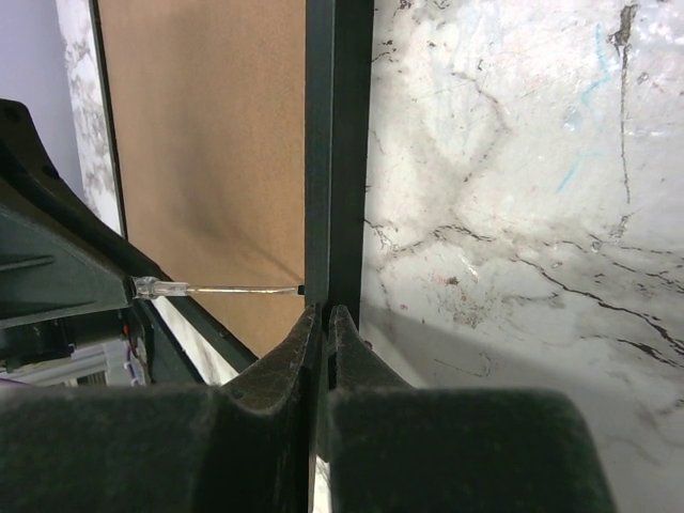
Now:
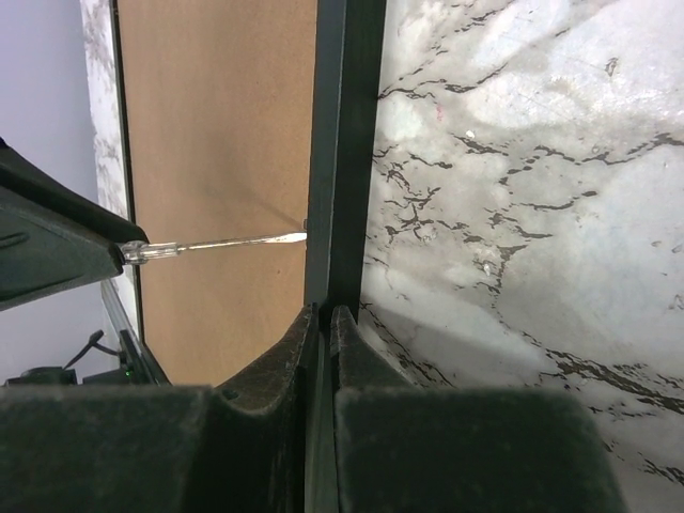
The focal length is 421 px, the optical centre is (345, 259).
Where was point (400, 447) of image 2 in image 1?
on the gripper
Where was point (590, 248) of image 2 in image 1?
out of view
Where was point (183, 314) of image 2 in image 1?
[163, 153]
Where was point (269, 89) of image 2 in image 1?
out of view
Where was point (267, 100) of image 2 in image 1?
out of view
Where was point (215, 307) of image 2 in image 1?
[196, 98]
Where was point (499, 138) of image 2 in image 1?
out of view
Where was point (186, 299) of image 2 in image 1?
[165, 128]
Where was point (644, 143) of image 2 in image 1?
out of view
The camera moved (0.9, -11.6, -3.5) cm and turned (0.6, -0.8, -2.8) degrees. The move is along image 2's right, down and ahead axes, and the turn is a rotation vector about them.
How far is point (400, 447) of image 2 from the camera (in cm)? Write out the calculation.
Match in image 1: it moves with the camera, so can't triangulate
Estimated depth ≈ 3.2 cm
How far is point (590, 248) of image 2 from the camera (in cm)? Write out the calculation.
Match in image 1: out of view, so can't triangulate
Estimated depth ≈ 8.9 cm
